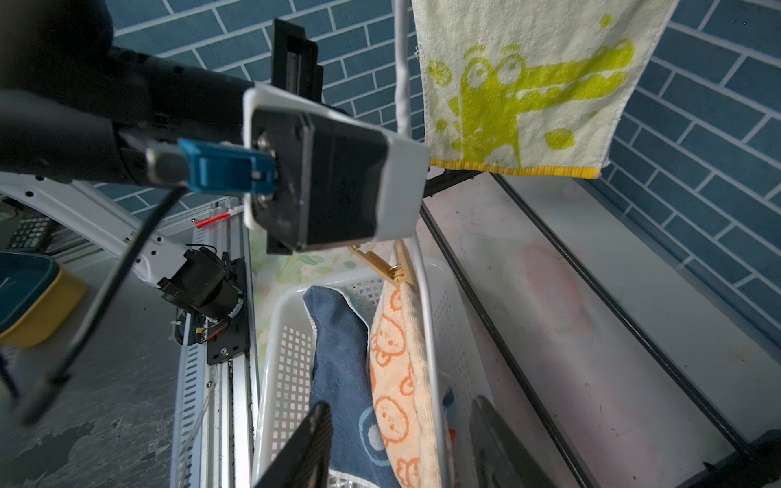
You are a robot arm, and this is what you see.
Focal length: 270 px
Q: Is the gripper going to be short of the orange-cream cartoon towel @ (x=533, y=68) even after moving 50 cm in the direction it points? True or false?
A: False
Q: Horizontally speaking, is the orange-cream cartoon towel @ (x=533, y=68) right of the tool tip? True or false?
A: True
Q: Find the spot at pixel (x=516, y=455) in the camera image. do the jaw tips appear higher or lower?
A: Higher
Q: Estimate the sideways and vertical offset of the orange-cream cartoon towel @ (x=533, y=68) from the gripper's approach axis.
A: Right: 14.9 cm; up: 12.3 cm
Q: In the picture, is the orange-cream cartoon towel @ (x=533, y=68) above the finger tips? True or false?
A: True
